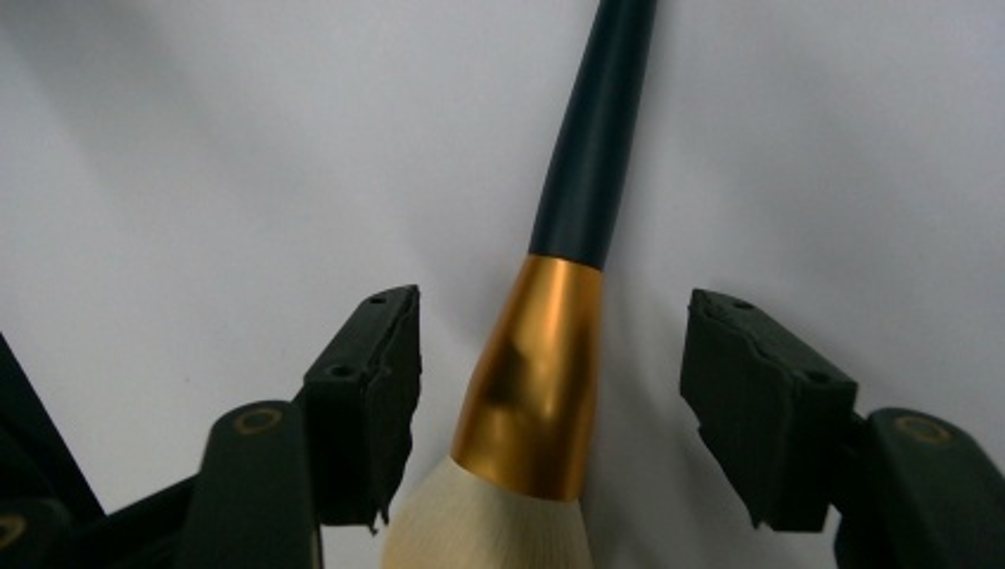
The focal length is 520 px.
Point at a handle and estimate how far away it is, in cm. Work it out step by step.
Pixel: (593, 143)
Endpoints: (566, 120), (630, 135)
Apparent size = √((630 − 566)² + (135 − 120)²) = 66 px
Real size ≈ 1.4 cm
Depth = focal length × real size ÷ apparent size = 520 × 1.4 ÷ 66 = 11.0 cm
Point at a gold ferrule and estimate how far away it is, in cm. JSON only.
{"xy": [539, 366], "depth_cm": 10.1}
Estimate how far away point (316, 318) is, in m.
0.135
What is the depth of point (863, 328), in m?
0.108
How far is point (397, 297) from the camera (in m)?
0.094
